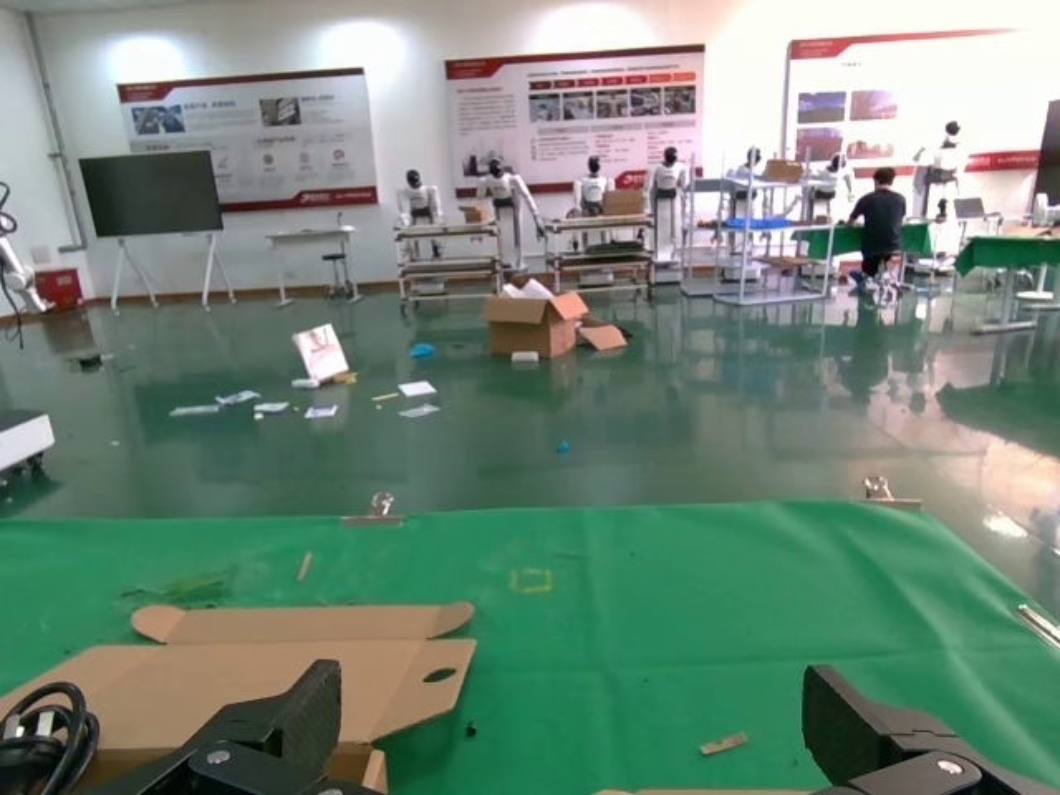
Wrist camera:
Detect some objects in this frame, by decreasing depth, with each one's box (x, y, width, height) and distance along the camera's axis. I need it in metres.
white humanoid robot: [398, 169, 48, 89]; 6.765 m
white humanoid robot: [477, 157, 68, 113]; 6.619 m
red box: [36, 268, 47, 43]; 6.546 m
white humanoid robot: [644, 146, 43, 136]; 6.460 m
white humanoid robot: [807, 152, 48, 68]; 6.229 m
white humanoid robot: [913, 121, 53, 101]; 5.866 m
green covered table: [793, 222, 139, 36]; 5.460 m
cardboard box with trash: [484, 278, 140, 80]; 4.120 m
white paper sheet: [399, 381, 38, 17]; 3.851 m
green covered table: [954, 237, 106, 98]; 3.543 m
white humanoid robot: [0, 182, 48, 131]; 2.551 m
green covered table: [0, 502, 1060, 293]; 0.530 m
open brown cardboard box: [0, 603, 475, 190]; 0.483 m
coiled black cable: [0, 682, 99, 113]; 0.365 m

